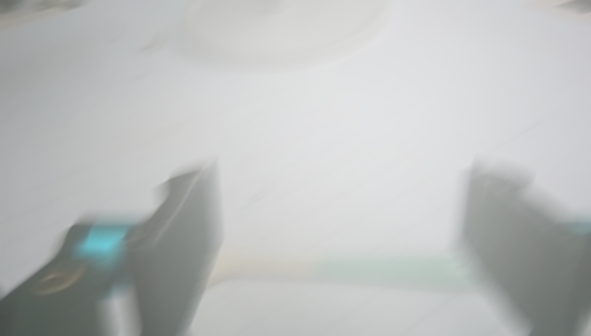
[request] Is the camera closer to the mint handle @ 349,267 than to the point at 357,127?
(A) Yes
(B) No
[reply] (A) Yes
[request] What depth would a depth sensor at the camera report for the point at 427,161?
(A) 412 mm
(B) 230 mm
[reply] (B) 230 mm
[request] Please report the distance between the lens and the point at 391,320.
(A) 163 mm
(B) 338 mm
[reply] (A) 163 mm
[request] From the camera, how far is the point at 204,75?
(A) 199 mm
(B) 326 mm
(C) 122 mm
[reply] (B) 326 mm
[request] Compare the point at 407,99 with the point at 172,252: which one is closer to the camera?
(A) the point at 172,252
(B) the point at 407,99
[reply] (A) the point at 172,252
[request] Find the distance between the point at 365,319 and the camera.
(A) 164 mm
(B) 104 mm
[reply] (A) 164 mm
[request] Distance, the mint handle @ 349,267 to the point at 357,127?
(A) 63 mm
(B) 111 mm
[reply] (B) 111 mm
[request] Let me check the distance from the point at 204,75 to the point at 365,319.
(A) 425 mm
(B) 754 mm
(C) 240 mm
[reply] (C) 240 mm
